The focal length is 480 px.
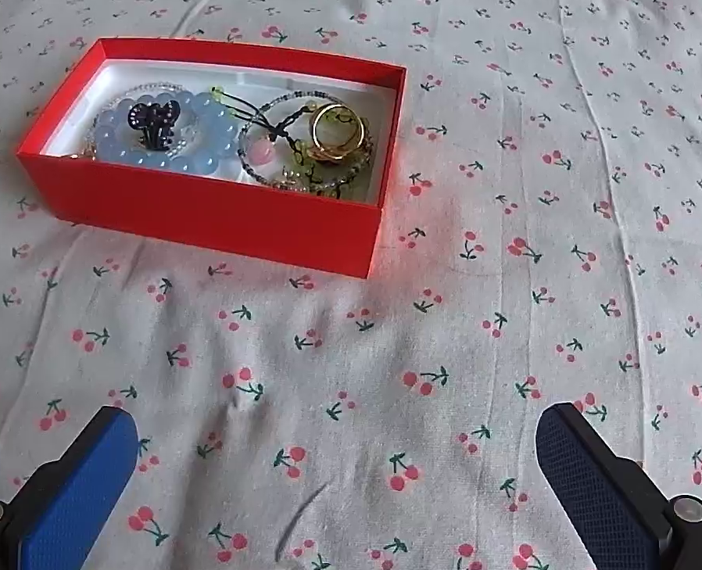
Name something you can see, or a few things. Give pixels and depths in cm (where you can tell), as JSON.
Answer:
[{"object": "bed", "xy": [610, 270], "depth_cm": 23.3}, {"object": "box", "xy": [211, 211], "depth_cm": 20.1}, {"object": "bead bracelet", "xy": [180, 141]}]

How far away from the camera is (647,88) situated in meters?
0.317

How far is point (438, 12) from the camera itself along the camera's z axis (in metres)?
0.329

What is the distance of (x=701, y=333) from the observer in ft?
0.715

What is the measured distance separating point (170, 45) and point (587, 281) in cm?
25.6

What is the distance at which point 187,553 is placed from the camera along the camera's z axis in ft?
0.522

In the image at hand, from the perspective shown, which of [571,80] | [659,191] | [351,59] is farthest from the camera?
[571,80]

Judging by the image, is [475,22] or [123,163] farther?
[475,22]

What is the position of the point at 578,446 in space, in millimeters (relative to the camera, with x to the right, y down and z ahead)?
(46, 33, 85)

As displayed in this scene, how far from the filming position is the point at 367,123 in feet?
0.724

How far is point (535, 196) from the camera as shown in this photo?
0.844ft

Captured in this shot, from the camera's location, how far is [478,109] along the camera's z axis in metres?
0.279

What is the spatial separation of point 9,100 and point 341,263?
27.9cm

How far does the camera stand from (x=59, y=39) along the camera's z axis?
11.56 inches

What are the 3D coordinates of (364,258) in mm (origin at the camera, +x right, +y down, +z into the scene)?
(6, -12, 213)

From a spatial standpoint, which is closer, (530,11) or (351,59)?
(351,59)

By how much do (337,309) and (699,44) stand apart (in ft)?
1.435

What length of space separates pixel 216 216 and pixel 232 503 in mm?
121
